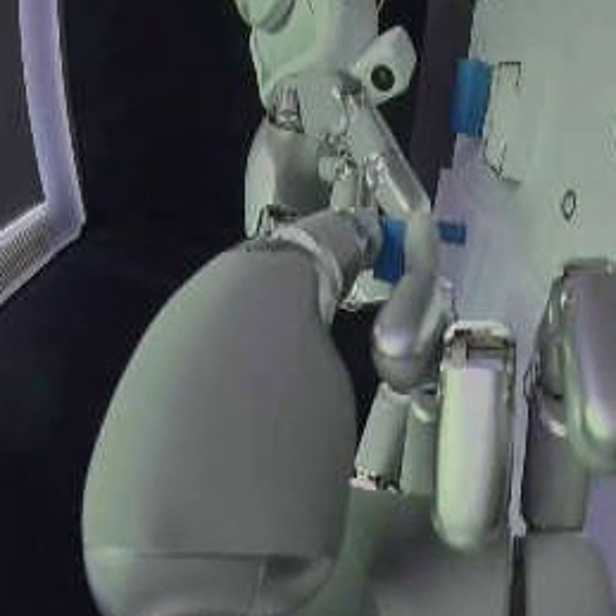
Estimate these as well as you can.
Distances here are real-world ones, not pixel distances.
distance from the spot at [557, 198] to the spot at [148, 236] is roughly 141.7 centimeters
The depth of the spot at [148, 236] is 127.7 centimeters.
The picture puts the spot at [193, 177] at a depth of 111.7 centimeters.
The spot at [110, 272] sits 116.4 centimeters from the camera.
